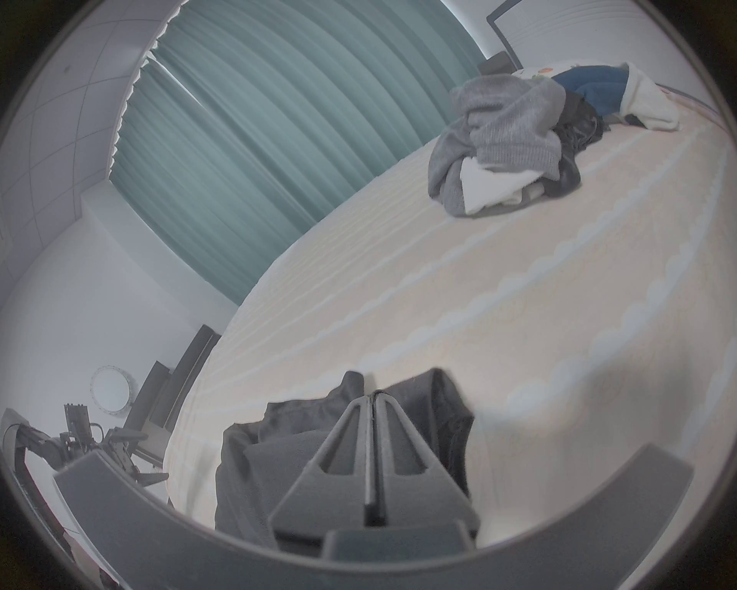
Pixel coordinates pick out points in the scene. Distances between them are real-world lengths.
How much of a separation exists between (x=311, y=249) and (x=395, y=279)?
1.850 feet

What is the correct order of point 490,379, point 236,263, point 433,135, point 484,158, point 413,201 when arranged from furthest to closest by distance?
point 236,263 → point 433,135 → point 413,201 → point 484,158 → point 490,379

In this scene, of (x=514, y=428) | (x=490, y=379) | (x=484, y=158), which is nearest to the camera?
(x=514, y=428)

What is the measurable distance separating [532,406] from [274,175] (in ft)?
5.707

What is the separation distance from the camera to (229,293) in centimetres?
216.8

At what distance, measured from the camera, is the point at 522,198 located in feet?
0.549

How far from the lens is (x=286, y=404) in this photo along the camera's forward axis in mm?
186

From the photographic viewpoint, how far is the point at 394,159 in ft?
3.914

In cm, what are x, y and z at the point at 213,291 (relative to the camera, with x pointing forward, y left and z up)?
(207.5, 189.5, 4.7)

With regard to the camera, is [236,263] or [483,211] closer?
[483,211]

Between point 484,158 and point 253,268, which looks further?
point 253,268

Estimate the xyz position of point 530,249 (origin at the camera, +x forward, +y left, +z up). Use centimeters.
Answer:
(14.1, -14.1, 4.0)

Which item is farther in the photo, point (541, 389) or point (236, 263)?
point (236, 263)

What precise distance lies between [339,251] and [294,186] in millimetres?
1231

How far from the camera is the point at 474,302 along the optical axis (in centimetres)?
15.1

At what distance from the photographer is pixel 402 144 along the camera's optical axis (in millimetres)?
1119

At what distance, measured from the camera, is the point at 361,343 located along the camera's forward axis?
0.679ft

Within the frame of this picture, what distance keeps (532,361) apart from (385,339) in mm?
124

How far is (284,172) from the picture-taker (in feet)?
4.173

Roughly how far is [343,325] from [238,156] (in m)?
1.731

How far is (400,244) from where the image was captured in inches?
11.59

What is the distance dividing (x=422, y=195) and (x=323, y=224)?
2.447 ft

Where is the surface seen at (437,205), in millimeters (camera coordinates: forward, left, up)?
(303, -114, 148)
